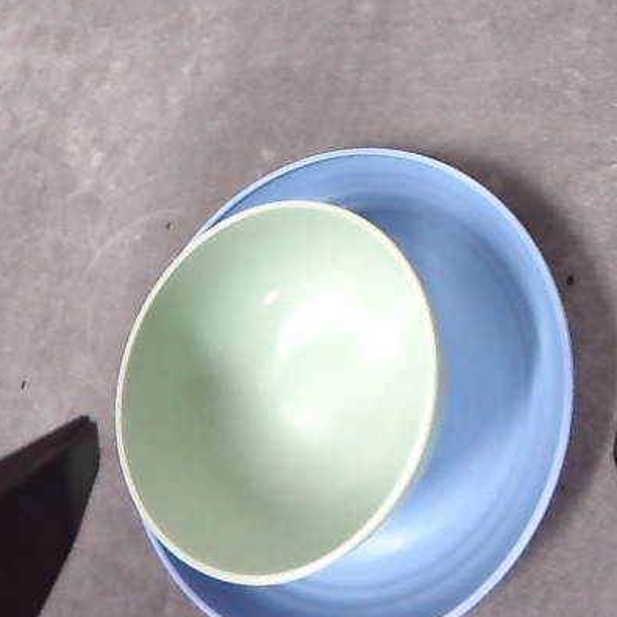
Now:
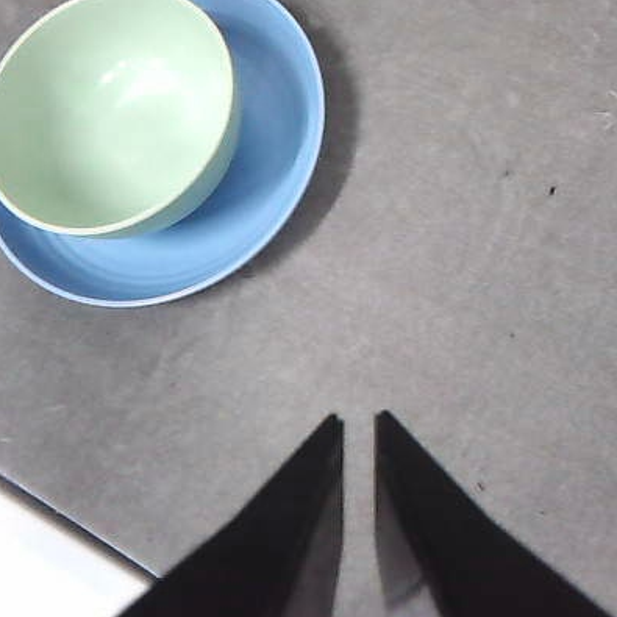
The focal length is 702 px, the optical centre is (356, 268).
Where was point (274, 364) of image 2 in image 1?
hidden
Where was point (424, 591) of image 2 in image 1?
on the gripper
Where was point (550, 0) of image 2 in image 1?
[514, 50]
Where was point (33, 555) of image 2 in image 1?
out of view
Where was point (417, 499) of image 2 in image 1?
on the gripper
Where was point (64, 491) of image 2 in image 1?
out of view
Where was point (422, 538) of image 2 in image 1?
on the gripper
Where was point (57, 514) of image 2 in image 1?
out of view
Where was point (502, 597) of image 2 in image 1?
on the gripper
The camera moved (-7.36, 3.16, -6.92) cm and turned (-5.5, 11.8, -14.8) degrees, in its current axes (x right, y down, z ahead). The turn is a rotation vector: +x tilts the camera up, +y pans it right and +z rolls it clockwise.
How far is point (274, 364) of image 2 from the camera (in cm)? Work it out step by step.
In image 1: hidden, so can't triangulate
Estimated depth ≈ 35.8 cm
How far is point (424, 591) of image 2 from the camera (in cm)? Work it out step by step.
In image 1: it moves with the camera, so can't triangulate
Estimated depth ≈ 7.6 cm
